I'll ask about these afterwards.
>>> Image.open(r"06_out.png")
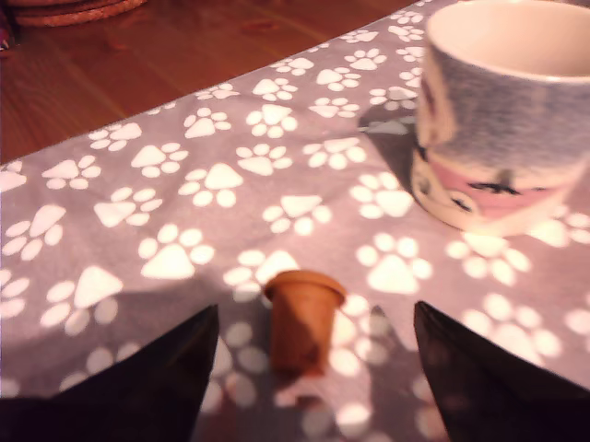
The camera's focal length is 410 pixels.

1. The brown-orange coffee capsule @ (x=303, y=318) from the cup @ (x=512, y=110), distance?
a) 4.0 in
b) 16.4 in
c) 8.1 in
a
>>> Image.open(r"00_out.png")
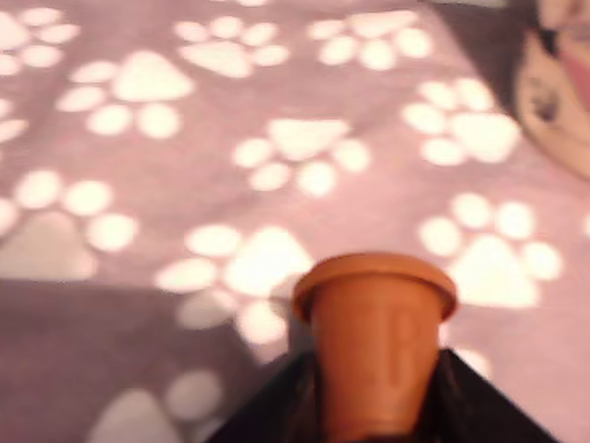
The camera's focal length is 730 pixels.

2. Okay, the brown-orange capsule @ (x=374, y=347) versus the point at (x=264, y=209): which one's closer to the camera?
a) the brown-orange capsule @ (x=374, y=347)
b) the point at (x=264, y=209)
a
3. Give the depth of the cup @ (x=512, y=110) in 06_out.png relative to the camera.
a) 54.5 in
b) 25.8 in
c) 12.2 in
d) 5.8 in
d
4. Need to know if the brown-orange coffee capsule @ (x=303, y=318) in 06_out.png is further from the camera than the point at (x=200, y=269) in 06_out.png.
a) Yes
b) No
b
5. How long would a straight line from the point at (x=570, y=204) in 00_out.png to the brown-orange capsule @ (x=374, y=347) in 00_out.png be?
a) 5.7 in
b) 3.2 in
b
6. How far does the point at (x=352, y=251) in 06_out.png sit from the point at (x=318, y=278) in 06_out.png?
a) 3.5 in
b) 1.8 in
b
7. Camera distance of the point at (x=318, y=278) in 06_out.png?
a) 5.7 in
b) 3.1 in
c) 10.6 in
a
